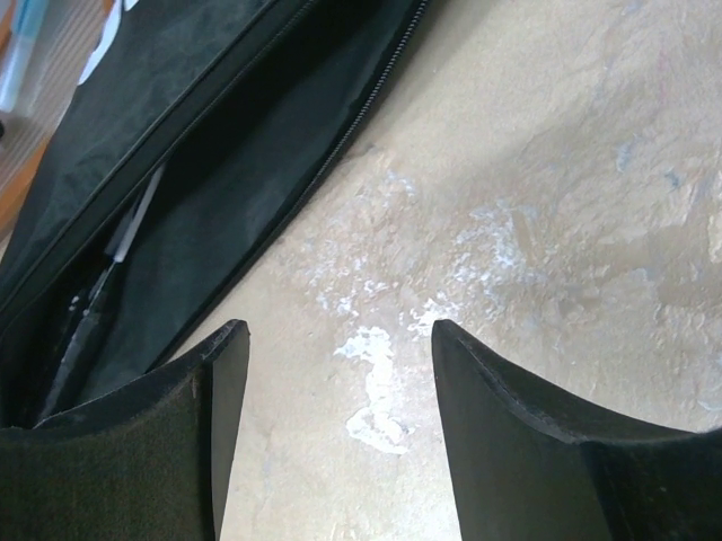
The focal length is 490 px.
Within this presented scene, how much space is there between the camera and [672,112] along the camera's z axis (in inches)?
6.56

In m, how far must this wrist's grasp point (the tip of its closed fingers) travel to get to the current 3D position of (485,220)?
0.087

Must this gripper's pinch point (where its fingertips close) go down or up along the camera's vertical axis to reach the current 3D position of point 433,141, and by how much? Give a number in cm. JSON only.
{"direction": "up", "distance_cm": 7.5}

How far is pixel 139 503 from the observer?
0.068 meters

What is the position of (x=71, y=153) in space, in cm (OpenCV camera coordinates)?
(-15.2, -6.1, 25.0)

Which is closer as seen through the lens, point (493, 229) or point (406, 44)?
point (493, 229)

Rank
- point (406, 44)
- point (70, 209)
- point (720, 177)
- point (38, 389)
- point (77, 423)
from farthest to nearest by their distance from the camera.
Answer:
point (38, 389)
point (70, 209)
point (406, 44)
point (720, 177)
point (77, 423)

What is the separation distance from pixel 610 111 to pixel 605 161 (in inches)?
0.71

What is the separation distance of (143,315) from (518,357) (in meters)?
0.251

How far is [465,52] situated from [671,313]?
13.1cm

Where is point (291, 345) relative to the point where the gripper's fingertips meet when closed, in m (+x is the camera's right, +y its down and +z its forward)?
(-0.031, 0.023, 0.112)

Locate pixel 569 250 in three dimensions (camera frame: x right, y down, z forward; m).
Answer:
(0.077, -0.007, 0.184)

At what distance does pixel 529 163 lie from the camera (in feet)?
0.634

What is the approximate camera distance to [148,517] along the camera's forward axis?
0.233 feet

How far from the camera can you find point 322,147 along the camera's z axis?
0.814ft

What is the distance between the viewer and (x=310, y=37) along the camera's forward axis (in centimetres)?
24.2

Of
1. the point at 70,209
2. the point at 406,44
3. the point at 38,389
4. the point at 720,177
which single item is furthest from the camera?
the point at 38,389

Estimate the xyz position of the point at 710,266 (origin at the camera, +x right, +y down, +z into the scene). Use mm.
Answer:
(112, -1, 159)

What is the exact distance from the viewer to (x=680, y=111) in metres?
0.166

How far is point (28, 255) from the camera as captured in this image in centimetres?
26.1

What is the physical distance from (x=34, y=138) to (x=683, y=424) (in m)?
0.536

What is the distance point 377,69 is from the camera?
0.751 feet

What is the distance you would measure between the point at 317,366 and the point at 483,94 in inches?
5.90

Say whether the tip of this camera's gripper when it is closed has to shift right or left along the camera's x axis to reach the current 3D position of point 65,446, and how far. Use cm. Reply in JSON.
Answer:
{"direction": "left", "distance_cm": 2.5}

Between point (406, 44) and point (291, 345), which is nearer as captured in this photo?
point (406, 44)

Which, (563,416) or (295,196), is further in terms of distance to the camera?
(295,196)

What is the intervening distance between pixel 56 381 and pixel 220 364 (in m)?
0.303
